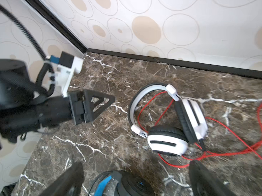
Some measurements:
Looking at this photo, would you say point 124,55 is nearer to the camera than the white headset at pixel 168,143? Write 1 for yes and 0 for no. Answer: 0
does point 6,174 sit further than 100 cm away from the lens
Write 1 for yes and 0 for no. Answer: 0
Point 184,143 or point 110,11: which one is nearer the camera? Answer: point 184,143
Nearer to camera: point 225,62, or point 245,166? Answer: point 245,166
